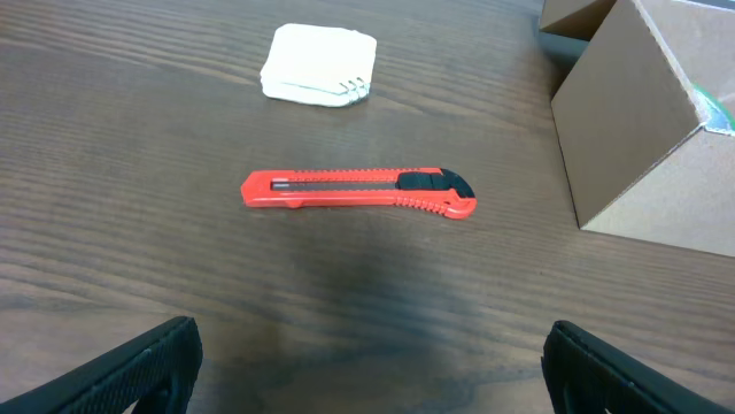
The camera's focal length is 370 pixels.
how far ahead along the gripper direction is the red utility knife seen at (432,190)
Report lengths in centimeters.
Answer:
15.0 cm
is it lined up with the red utility knife within 2.4 cm or not
Answer:
no
